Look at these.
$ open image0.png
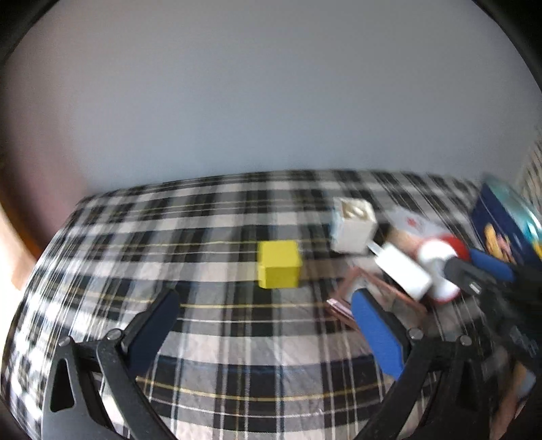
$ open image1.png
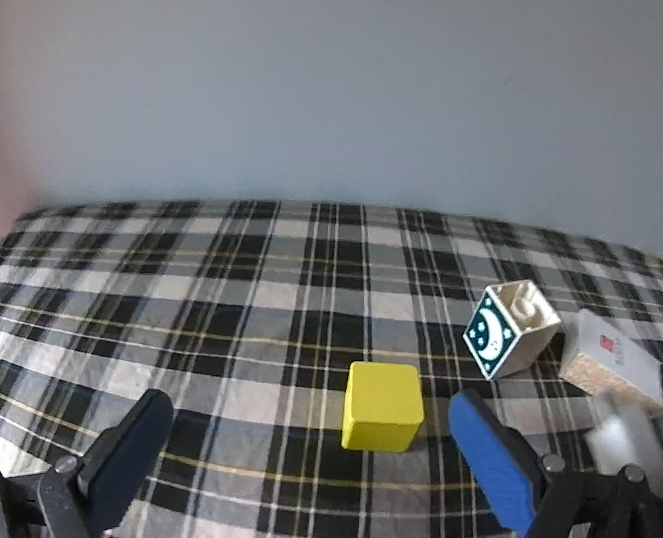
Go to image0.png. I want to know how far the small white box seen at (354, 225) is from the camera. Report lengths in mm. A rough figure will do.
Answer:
158
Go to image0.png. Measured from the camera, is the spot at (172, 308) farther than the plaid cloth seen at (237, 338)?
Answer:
no
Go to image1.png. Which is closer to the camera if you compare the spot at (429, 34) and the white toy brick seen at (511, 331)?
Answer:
white toy brick seen at (511, 331)
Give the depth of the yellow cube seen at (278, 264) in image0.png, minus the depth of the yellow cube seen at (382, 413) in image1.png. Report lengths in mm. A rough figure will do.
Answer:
32
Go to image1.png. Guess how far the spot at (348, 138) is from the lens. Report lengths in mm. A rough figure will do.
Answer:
249
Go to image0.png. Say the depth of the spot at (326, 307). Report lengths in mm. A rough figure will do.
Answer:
145
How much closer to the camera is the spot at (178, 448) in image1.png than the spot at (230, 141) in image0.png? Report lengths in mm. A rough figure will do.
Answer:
162
